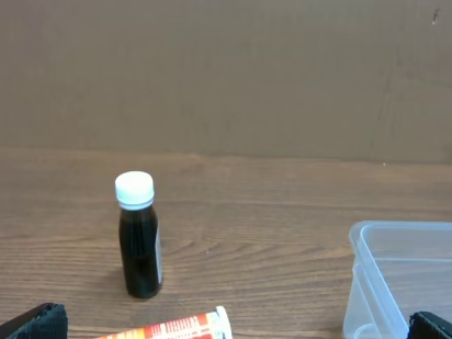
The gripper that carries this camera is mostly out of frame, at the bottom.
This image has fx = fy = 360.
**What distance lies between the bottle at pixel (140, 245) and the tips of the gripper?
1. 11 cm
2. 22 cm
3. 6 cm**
2

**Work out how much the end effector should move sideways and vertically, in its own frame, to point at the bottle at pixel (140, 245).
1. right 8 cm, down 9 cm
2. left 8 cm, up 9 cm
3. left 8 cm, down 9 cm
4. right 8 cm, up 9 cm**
3

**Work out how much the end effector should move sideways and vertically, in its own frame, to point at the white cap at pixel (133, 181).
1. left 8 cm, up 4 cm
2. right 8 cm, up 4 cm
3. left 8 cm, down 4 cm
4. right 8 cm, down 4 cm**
3

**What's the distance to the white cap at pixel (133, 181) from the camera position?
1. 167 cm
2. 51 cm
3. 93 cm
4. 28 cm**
4

